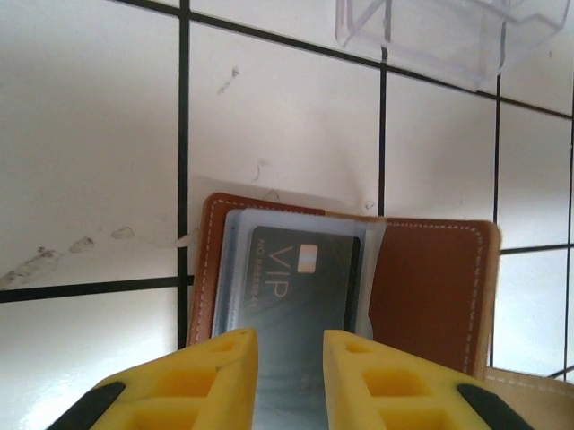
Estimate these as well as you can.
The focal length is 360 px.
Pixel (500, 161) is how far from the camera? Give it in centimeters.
23 centimeters or so.

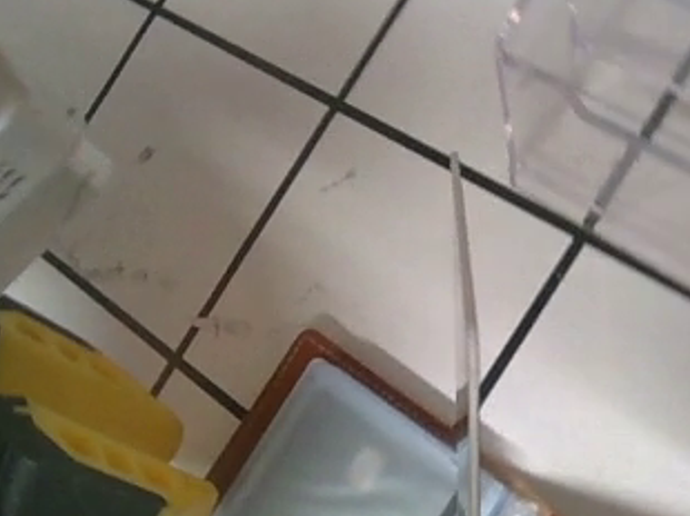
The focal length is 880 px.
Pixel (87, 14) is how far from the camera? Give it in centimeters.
38 centimeters or so.

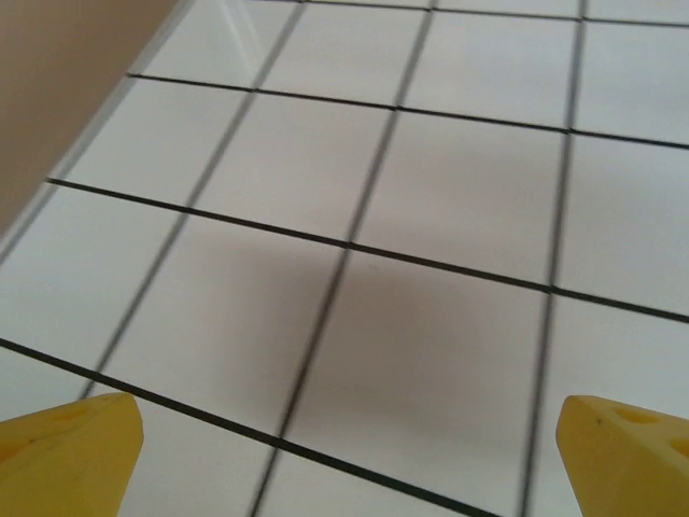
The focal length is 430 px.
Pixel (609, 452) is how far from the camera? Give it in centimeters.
8 centimeters or so.

